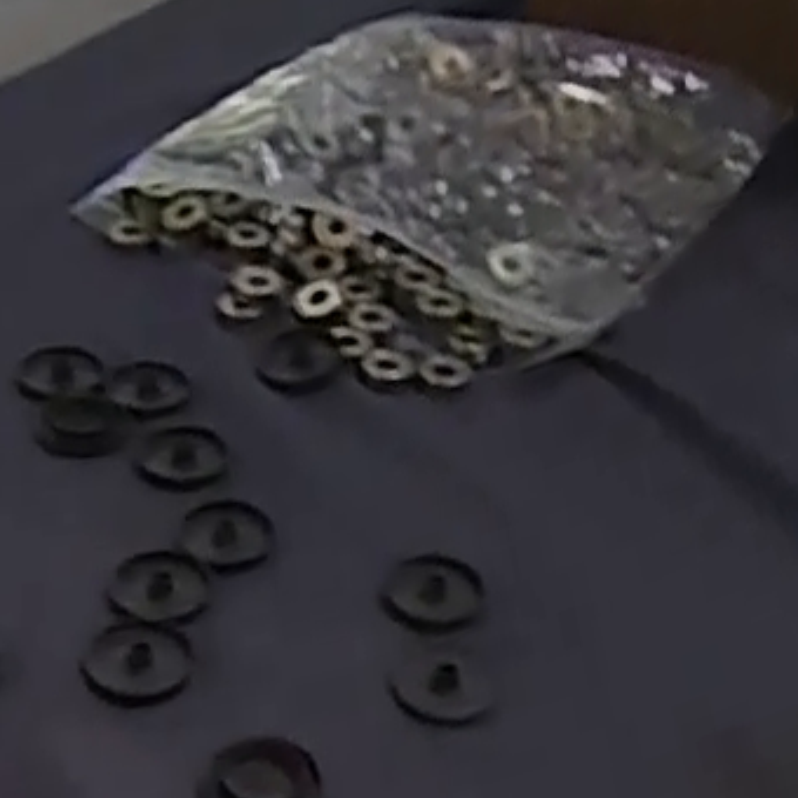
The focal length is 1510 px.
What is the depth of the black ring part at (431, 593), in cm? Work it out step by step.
Opposite edges: (379, 593), (484, 593)
True span: about 3.6 cm
Span in the image = 484 - 379 = 105 px
Depth = focal length * true span / span in the image = 1510 * 3.6 / 105 = 51.8 cm
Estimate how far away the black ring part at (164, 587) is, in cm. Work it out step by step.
Opposite edges: (105, 591), (210, 591)
True span: about 3.4 cm
Span in the image = 210 - 105 = 105 px
Depth = focal length * true span / span in the image = 1510 * 3.4 / 105 = 48.9 cm
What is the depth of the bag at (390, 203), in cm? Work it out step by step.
Opposite edges: (95, 185), (705, 229)
True span: about 30.3 cm
Span in the image = sqrt((705 - 95)^2 + (229 - 185)^2) = 612 px
Depth = focal length * true span / span in the image = 1510 * 30.3 / 612 = 74.8 cm
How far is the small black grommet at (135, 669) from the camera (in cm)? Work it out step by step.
Opposite edges: (80, 663), (192, 663)
True span: about 3.5 cm
Span in the image = 192 - 80 = 112 px
Depth = focal length * true span / span in the image = 1510 * 3.5 / 112 = 47.2 cm
